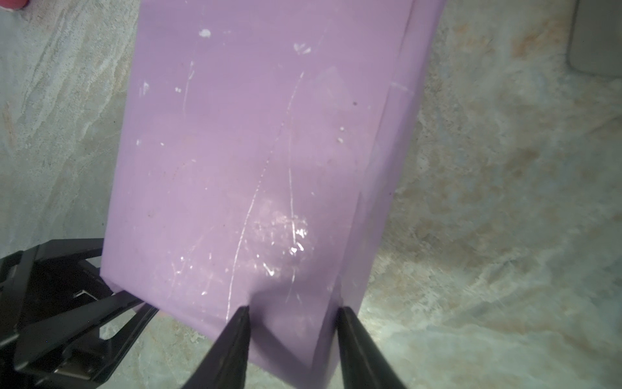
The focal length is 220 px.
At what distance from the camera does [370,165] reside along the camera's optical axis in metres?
0.077

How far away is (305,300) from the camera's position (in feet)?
0.272

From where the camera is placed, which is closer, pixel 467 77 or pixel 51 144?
pixel 467 77

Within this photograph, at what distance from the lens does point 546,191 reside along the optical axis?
12.4 centimetres

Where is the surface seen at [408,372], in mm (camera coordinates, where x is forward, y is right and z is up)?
(148, 77, -113)

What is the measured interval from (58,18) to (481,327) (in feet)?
1.593

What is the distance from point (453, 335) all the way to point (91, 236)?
1.133ft

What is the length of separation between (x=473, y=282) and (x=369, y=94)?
0.133 meters

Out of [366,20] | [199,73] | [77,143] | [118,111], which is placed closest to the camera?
[366,20]

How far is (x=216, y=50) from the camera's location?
0.315 ft

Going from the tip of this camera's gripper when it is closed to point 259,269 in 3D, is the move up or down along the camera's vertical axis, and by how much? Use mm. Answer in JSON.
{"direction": "up", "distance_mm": 22}

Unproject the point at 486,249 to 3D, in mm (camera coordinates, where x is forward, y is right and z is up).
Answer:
(133, 117, -32)

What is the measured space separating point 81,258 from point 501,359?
0.297 m

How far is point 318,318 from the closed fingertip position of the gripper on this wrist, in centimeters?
1.8

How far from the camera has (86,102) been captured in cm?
23.9

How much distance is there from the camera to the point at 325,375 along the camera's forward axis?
0.291 feet

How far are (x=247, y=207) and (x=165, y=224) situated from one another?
4.8 cm

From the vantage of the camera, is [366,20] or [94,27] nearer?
[366,20]

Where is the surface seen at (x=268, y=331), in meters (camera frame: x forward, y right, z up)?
(0.089, -0.011, -0.052)

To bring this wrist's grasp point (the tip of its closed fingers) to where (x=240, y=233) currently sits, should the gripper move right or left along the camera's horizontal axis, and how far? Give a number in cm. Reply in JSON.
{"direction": "left", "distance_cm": 2.2}

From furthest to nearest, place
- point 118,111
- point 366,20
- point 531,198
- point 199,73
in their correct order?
point 118,111 > point 531,198 > point 199,73 > point 366,20

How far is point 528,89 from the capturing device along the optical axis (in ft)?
0.411

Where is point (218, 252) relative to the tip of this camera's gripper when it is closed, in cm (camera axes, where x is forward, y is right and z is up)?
(0.3, -3.3, 2.6)

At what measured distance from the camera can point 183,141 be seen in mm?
103

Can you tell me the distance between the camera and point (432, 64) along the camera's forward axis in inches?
5.49

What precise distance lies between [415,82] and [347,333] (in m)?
0.087
